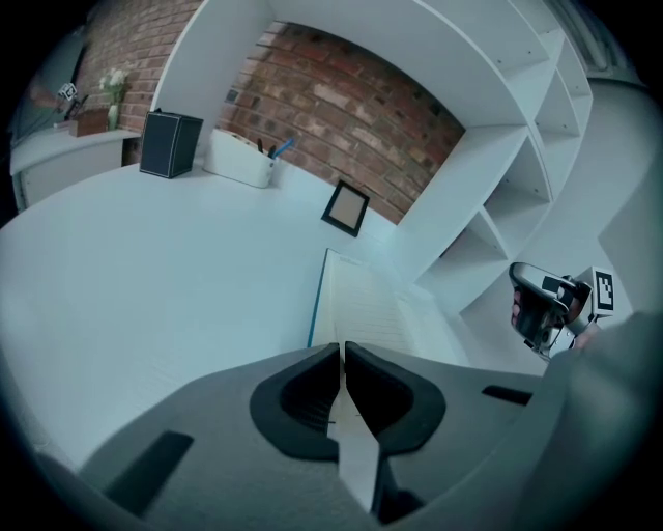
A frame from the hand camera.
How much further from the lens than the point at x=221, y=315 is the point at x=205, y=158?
It's 13.7 centimetres farther away.
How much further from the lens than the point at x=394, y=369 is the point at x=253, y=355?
It's 4.9 centimetres farther away.
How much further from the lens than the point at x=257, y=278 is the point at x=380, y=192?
It's 34.0 centimetres farther away.
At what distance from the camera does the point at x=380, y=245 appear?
About 51.1 centimetres from the camera.
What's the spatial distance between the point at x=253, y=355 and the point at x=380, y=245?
Around 47.5 centimetres, point to point.
